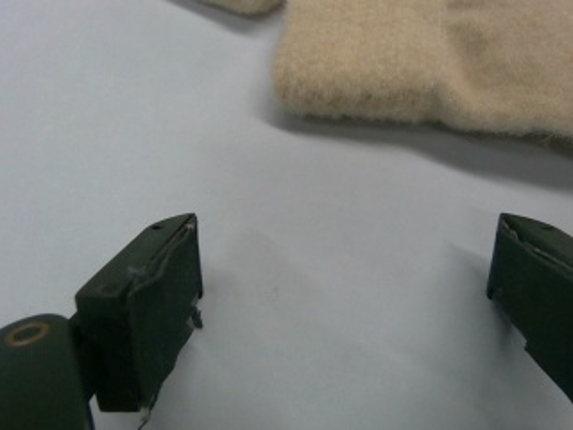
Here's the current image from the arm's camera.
Input: From the camera, how far is the surface at (25, 47)? (Unit: inches)
Output: 6.3 inches
Input: Tell me the distance from the camera to the surface at (475, 144). (Unit: inches)
Output: 4.9 inches
Input: What is the depth value of the surface at (498, 249)? (Unit: inches)
Output: 3.3 inches
Input: How far is the surface at (25, 47) away from the surface at (498, 249)? (Unit: inches)
Output: 7.2 inches
Input: How far would I have to move to get from the surface at (439, 393) to the surface at (475, 144) in a straight line? (Unit: inches)
Output: 3.1 inches
Input: Okay, the surface at (439, 393) versus the surface at (316, 122): which one's closer to the camera?
Output: the surface at (439, 393)
Input: Estimate depth: the surface at (217, 163). (Unit: inches)
Output: 5.0 inches
Input: Depth estimate for the surface at (287, 278), please. (Unit: inches)
Output: 4.2 inches
